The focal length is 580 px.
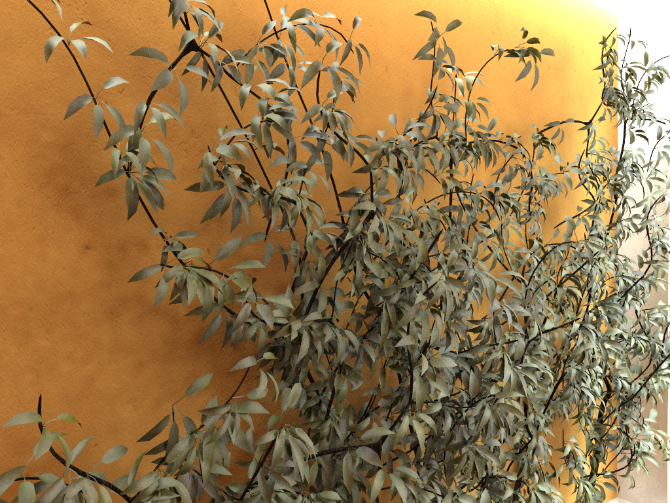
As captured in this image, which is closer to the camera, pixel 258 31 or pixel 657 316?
pixel 258 31

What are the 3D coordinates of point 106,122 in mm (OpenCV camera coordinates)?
(-558, -314, 1415)

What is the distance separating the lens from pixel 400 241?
168 cm

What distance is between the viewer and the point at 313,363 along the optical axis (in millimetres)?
1530

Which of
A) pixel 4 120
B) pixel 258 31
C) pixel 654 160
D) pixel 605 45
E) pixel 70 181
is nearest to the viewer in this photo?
pixel 4 120

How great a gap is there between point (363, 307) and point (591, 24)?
6.88 ft

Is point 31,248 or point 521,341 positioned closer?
point 31,248

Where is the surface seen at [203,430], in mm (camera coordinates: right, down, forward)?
(-360, 489, 1585)

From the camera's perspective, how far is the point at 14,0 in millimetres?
1288

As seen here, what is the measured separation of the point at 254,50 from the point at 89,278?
70cm

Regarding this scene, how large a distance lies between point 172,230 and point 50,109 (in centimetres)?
40

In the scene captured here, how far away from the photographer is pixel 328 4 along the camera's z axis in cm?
184

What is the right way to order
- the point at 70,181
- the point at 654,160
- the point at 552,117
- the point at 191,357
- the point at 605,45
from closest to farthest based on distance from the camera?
the point at 70,181 → the point at 191,357 → the point at 605,45 → the point at 552,117 → the point at 654,160

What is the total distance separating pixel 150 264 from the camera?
4.88 ft

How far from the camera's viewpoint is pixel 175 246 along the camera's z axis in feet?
4.44

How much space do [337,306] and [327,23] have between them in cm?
92

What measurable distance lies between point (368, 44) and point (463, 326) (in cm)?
99

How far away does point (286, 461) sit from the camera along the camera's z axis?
3.77 feet

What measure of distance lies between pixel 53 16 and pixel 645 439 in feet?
8.55

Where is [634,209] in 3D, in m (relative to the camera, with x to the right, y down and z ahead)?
(1.54, -0.22, 2.98)

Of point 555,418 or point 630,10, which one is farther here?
point 630,10

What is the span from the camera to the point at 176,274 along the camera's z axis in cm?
118

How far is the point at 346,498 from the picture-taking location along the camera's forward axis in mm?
1615
